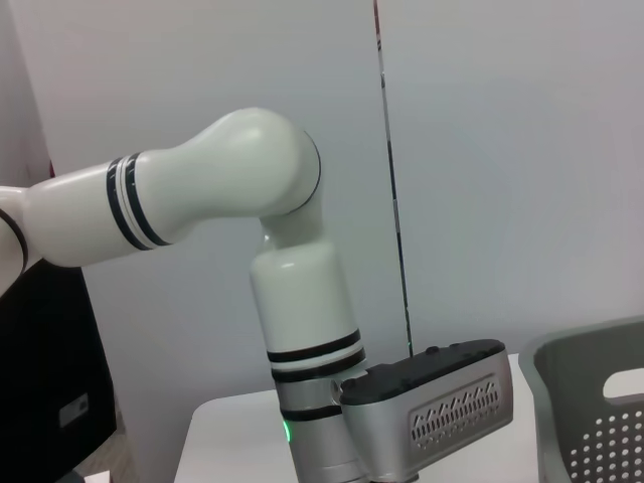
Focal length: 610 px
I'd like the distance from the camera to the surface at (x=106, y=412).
About 93.2 centimetres.
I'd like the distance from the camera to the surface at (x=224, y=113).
About 70.7 centimetres.
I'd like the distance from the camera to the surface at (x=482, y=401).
About 37.7 centimetres.
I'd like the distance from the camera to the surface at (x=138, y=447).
About 83.3 centimetres.
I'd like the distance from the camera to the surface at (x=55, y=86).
About 69.1 centimetres.
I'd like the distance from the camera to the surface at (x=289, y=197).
About 35.9 centimetres.
